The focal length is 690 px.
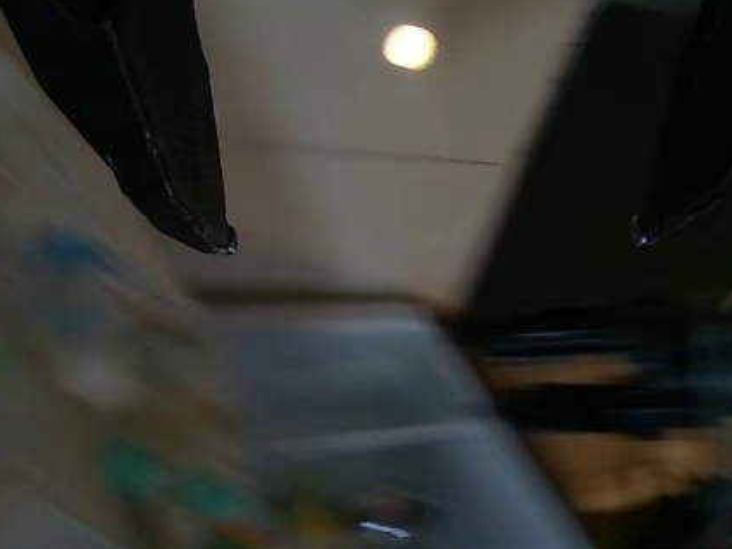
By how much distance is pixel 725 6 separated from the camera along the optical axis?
83 mm

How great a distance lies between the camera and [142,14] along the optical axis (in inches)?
2.95

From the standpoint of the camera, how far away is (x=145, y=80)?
0.252 feet

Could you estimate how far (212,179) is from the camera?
10.1cm

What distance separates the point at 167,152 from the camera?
0.272 ft

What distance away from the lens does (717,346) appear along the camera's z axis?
0.996ft
